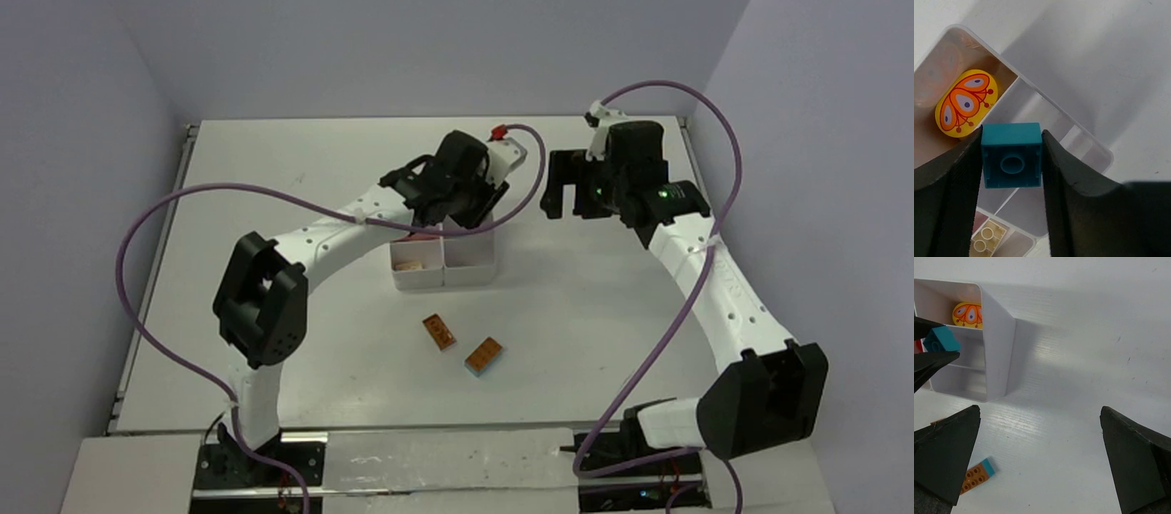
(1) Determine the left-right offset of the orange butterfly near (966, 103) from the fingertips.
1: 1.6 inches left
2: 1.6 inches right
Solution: 1
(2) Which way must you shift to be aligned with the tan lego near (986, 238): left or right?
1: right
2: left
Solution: 2
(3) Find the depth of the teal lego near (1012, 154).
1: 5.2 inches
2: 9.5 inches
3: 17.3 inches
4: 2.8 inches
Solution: 1
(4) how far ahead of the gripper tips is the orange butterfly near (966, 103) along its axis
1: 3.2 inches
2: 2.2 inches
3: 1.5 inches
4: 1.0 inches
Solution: 2
